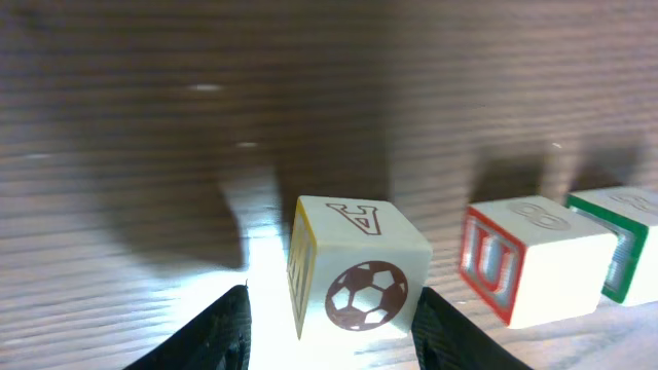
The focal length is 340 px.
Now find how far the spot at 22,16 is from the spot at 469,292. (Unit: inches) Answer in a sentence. The estimated distance from the spot at 22,16 to the spot at 469,292 is 6.2 inches.
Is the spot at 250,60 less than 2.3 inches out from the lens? nope
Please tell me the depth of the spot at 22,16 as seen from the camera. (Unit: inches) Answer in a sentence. Measured from the camera, the spot at 22,16 is 2.8 inches away.
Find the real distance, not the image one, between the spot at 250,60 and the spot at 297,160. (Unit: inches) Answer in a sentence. A string stretched from the spot at 250,60 to the spot at 297,160 would measure 1.2 inches.
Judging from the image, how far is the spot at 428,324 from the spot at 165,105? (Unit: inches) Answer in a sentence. A straight line from the spot at 428,324 to the spot at 165,105 would be 3.3 inches long.
